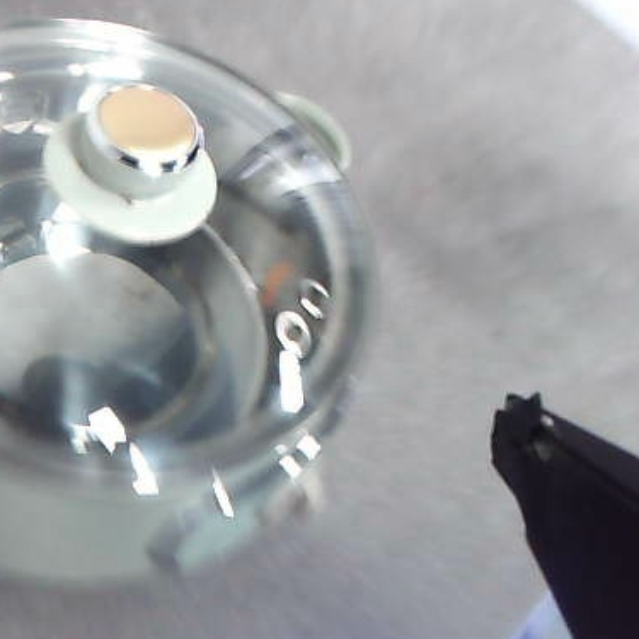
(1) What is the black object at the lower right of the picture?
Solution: A gripper finger
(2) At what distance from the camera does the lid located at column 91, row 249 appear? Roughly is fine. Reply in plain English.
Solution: 47 cm or so.
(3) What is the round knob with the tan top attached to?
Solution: The knob is on top of a clear glass lid.
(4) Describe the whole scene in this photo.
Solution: A pale green pot with a clear glass lid sits on a grey surface at the left. Bright reflections show on the glass, and a black gripper finger reaches in from the lower right.
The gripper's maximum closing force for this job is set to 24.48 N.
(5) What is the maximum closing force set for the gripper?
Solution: 24.48 N
